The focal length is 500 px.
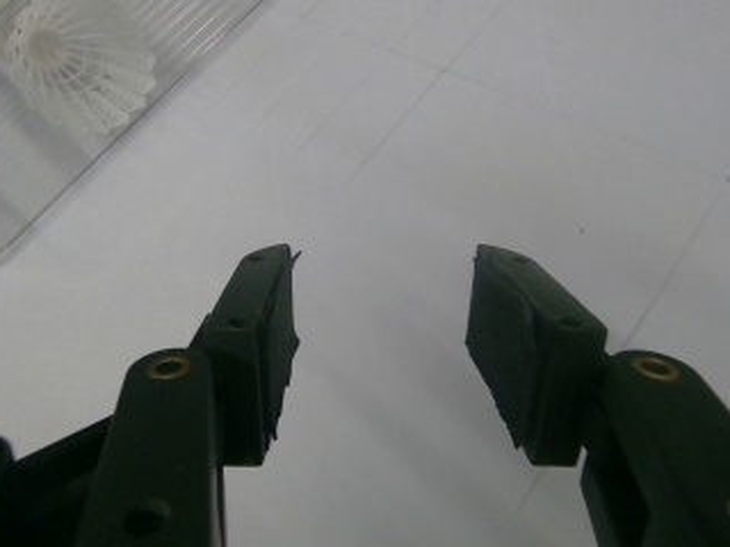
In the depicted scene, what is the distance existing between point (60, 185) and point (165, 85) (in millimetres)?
76

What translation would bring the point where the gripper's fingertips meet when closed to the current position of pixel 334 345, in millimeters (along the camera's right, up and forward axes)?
(-15, -20, 68)

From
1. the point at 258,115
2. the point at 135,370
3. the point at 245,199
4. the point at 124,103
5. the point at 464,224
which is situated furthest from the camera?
the point at 124,103

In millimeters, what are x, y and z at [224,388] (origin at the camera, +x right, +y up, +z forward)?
(-21, -17, 74)

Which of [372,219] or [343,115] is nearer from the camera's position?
[372,219]

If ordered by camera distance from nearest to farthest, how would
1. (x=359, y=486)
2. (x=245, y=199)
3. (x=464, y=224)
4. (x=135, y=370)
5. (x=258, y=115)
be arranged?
(x=135, y=370) → (x=359, y=486) → (x=464, y=224) → (x=245, y=199) → (x=258, y=115)

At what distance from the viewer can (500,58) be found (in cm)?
22.5

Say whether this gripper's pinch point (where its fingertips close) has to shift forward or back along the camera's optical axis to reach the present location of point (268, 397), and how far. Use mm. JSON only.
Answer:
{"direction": "back", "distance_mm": 35}

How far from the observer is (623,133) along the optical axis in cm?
19.7

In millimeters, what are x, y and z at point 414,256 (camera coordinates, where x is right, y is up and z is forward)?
(18, 7, 190)

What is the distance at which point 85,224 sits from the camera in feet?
0.753

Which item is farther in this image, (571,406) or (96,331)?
(96,331)

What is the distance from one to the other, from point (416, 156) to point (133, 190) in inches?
5.31

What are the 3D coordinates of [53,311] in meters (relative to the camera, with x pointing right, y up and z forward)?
(-0.137, -0.017, 0.211)

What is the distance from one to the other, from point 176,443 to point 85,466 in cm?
1.8

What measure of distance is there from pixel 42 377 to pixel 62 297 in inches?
1.41

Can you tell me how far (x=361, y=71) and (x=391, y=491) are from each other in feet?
0.606

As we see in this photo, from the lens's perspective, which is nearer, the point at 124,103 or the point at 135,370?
the point at 135,370

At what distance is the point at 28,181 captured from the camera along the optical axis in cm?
24.9

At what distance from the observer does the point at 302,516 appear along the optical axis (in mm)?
158

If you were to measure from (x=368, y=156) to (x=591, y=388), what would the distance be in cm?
15.9

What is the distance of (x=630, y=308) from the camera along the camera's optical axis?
0.548ft

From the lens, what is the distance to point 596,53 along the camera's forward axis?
0.216m

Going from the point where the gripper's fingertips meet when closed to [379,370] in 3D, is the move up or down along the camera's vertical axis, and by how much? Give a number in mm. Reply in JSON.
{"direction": "down", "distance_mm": 27}

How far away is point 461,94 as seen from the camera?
22.0 cm

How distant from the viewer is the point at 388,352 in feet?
0.577

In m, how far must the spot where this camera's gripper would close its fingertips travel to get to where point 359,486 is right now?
0.077
